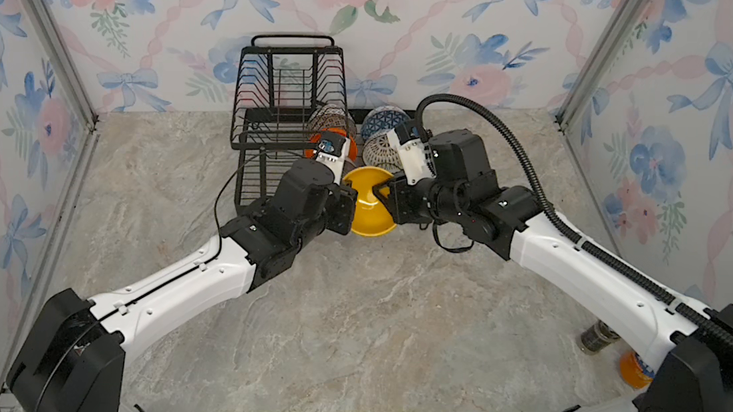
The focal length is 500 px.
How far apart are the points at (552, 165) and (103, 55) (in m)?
1.054
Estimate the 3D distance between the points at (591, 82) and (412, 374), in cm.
78.7
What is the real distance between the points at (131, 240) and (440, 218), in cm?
62.7
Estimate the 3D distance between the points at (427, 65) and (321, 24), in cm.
27.4
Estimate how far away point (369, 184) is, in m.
0.829
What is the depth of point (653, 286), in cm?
47.9
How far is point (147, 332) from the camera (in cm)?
46.6
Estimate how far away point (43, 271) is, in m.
1.014
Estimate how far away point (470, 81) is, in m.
1.196
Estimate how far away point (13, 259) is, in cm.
94.8
